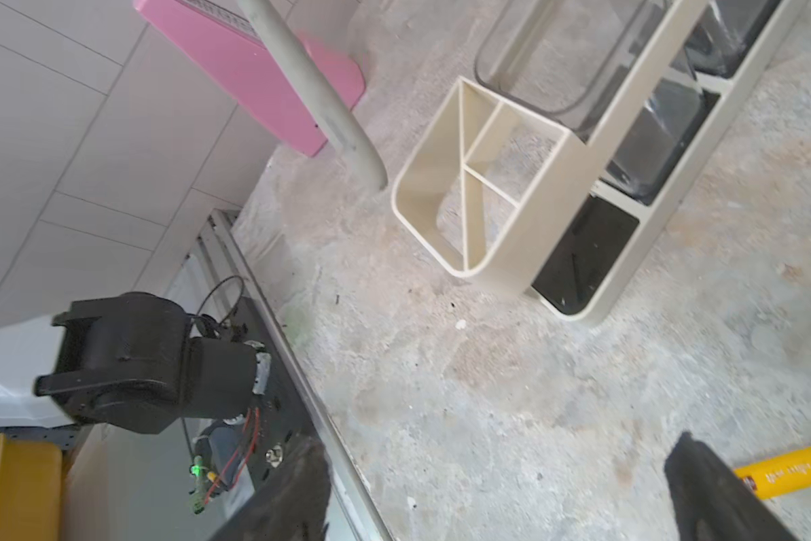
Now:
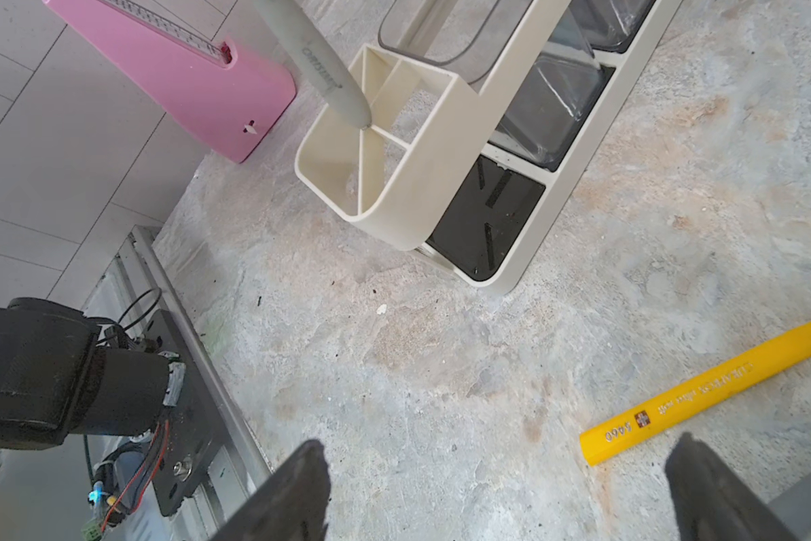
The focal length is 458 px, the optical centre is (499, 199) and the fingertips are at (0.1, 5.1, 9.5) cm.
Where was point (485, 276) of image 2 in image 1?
[574, 309]
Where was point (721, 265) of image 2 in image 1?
out of view
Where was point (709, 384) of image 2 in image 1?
out of view
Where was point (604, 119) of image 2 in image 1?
[704, 150]
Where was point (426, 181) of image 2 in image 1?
[531, 235]
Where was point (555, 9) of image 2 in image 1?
[669, 50]
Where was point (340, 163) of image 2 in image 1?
[431, 195]
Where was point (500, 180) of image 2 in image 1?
[588, 207]
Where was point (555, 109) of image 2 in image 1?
[654, 140]
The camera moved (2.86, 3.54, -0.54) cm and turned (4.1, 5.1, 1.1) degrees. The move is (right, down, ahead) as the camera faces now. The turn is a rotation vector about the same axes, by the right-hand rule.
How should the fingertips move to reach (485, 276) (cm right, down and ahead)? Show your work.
Same point in image 1: (574, 309)
Lens distortion: small
Without the rotation = (574, 309) rotated by (-4.1, -5.1, -1.1) degrees = (536, 342)
Shift in y = 342 − 276 = 66 px
Pixels from centre = 342 − 199 = 143 px
Depth = (focal length × move down − pixels from centre × move ahead) ÷ shift = (458 × 3.54 − 143 × (-0.54)) ÷ 66 = (1621.32 − (-77.22)) ÷ 66 = 1698.54 ÷ 66 = 25.7 cm
Right of the camera ≈ -0.8 cm
Down from the camera ≈ 4.0 cm
Offset = (right, down, depth) − fingertips = (-0.8, 4.0, 25.7) − (0.1, 5.1, 9.5) = (-0.9, -1.1, 16.2) cm
Between the fingers? no
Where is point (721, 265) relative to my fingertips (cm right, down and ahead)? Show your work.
Same point in image 1: out of view, so can't triangulate
Depth ≈ 21.7 cm
Right of the camera ≈ 10.5 cm
Down from the camera ≈ 2.9 cm
Offset = (right, down, depth) − fingertips = (10.5, 2.9, 21.7) − (0.1, 5.1, 9.5) = (10.4, -2.2, 12.2) cm
Between the fingers? no
